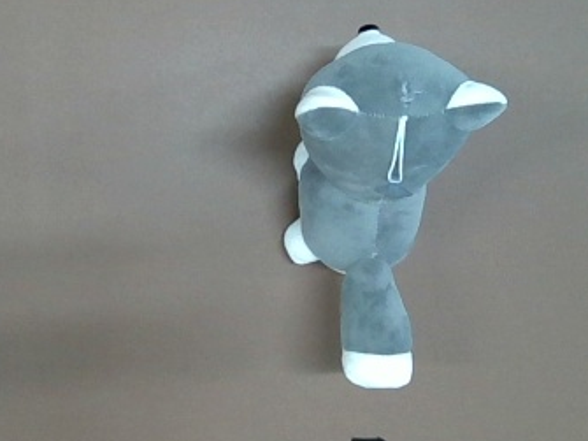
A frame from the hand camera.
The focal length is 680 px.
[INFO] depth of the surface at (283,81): 60 centimeters
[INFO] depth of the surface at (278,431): 63 centimeters
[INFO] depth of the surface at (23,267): 58 centimeters
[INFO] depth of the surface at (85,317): 59 centimeters
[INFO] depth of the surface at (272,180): 61 centimeters
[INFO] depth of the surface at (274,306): 62 centimeters
